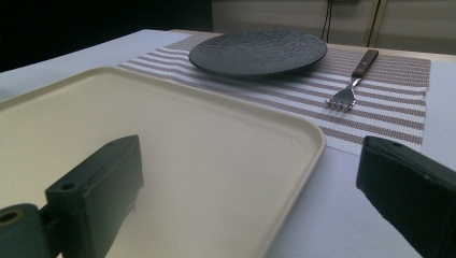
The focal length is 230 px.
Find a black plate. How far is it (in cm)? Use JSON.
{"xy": [258, 52], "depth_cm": 38.7}
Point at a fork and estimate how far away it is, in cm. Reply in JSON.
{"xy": [342, 100], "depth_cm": 25.3}
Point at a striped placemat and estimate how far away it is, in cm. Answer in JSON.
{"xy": [386, 115], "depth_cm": 22.6}
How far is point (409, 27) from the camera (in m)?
1.169
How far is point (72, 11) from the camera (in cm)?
74.7
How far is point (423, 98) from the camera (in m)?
0.244
